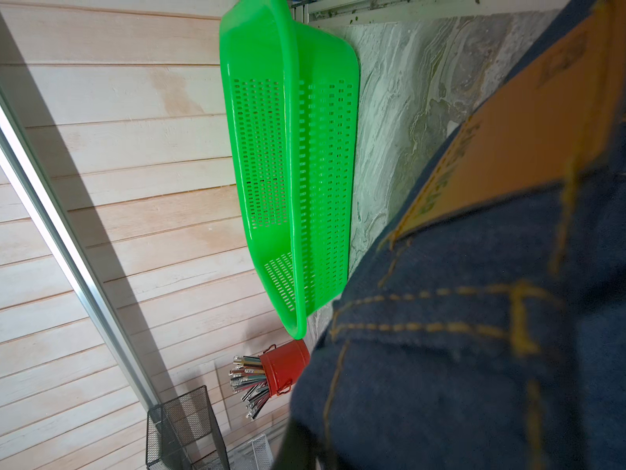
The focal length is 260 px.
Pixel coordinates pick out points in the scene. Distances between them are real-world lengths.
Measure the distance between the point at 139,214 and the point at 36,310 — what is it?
0.236m

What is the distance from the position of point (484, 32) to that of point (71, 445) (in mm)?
1007

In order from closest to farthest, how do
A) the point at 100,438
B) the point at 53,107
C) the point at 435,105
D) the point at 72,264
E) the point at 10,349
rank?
the point at 435,105 → the point at 53,107 → the point at 72,264 → the point at 10,349 → the point at 100,438

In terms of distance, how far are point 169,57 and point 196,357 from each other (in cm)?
61.6

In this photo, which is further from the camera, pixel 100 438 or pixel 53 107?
pixel 100 438

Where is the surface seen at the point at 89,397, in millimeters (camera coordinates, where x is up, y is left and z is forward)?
(-336, 494, 591)

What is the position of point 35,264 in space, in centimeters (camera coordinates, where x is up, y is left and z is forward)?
(-4.4, 44.7, 42.9)

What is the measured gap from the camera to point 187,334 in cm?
63.1

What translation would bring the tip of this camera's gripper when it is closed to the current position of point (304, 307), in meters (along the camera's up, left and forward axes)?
(-0.031, 0.011, 0.216)

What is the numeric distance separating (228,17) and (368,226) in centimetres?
27.8

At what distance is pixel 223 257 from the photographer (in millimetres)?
573

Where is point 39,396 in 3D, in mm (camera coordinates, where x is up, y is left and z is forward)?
(-304, 551, 539)

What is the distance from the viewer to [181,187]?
0.469 m

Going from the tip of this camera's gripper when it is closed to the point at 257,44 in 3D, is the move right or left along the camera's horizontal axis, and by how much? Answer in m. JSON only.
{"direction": "left", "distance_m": 0.075}

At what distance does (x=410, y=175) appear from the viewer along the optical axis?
0.240 metres

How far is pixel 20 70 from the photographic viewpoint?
1.055 feet

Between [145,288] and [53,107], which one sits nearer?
[53,107]

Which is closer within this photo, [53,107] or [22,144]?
[22,144]

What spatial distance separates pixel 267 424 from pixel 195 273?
2.324ft

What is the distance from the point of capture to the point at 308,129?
0.789 ft

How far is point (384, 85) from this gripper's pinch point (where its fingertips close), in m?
0.243

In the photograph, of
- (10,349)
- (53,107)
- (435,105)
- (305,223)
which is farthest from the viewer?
(10,349)

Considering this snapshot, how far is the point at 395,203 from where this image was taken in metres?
0.265

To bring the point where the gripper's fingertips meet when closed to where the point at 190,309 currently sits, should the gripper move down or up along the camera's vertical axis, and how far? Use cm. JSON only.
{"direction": "down", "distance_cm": 10.8}

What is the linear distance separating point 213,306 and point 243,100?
431 mm

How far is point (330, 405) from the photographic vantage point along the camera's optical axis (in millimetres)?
72

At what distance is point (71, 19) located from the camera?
320 millimetres
